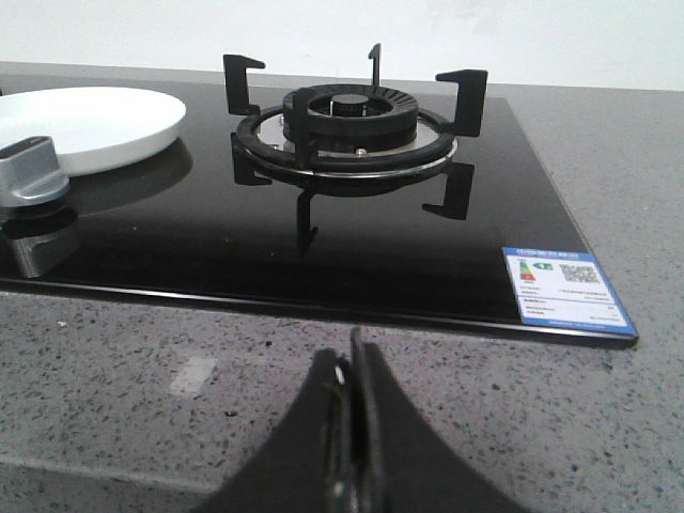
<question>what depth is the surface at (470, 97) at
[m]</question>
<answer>Close to 0.395 metres.</answer>
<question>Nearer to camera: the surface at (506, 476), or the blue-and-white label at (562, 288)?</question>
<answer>Closer: the surface at (506, 476)</answer>
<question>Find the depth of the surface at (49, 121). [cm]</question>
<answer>Looks like 44.8 centimetres.</answer>
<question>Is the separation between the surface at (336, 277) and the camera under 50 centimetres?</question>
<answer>Yes</answer>
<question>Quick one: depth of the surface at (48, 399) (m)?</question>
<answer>Maybe 0.192 metres.</answer>
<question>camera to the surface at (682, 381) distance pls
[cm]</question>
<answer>Estimated at 20.6 centimetres.</answer>
